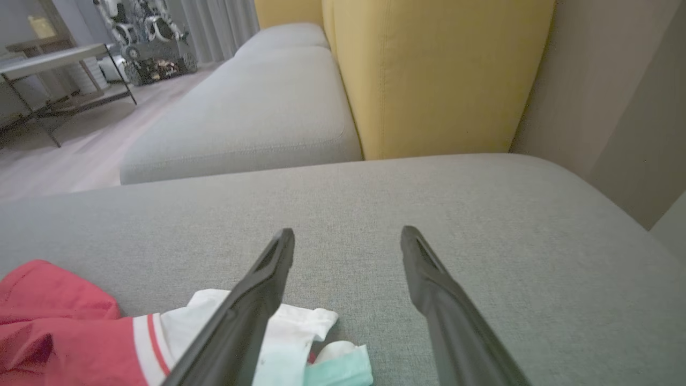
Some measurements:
spatial distance pixel 605,313 to pixel 161,161 (m): 0.738
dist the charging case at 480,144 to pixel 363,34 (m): Not in frame.
real distance pixel 61,86 to pixel 113,110 (m): 1.130
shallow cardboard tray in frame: No.
yellow backrest in view: Yes.
